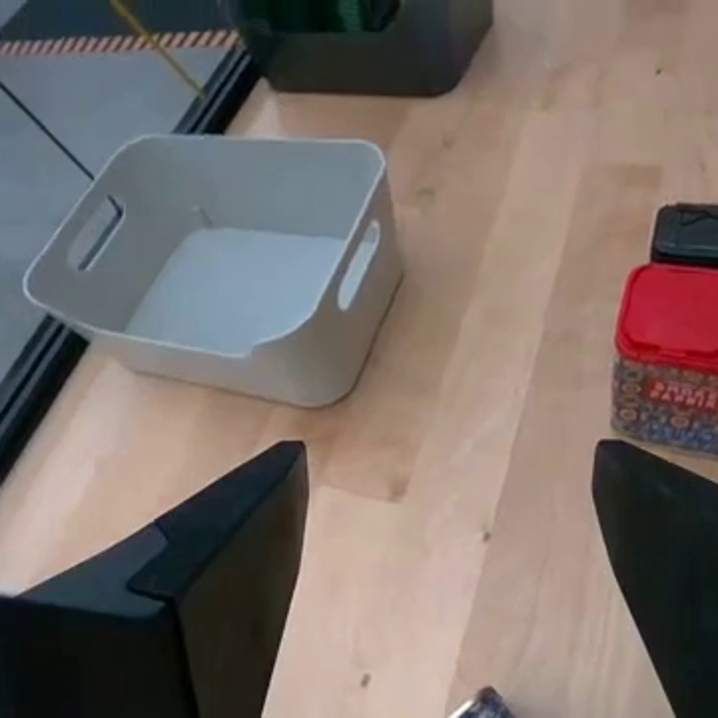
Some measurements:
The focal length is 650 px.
[request] Along the direction of approach, how far does the red-lidded boxy spice tin near 711,322 lie ahead of the tips? A rough figure will do. Spell it out.
[reply] Fourteen centimetres.
[request] Should you shift left or right to be lined up with the red-lidded boxy spice tin near 711,322?
[reply] Right.
